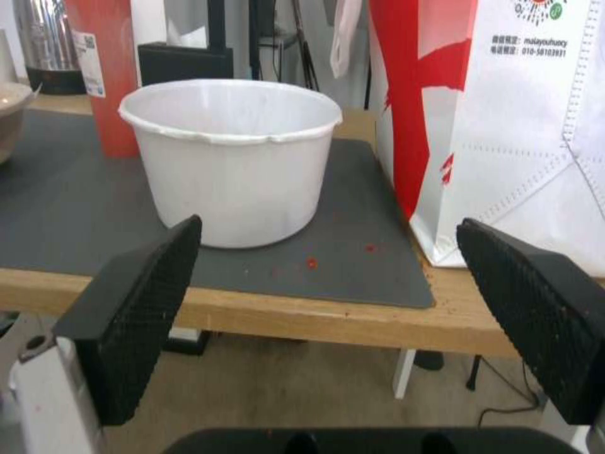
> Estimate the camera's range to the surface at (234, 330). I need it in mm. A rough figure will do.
The surface at (234, 330) appears at a camera distance of 257 millimeters.
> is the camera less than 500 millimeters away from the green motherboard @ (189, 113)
I can't tell, because I don't see any green motherboard.
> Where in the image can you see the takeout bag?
(504, 120)
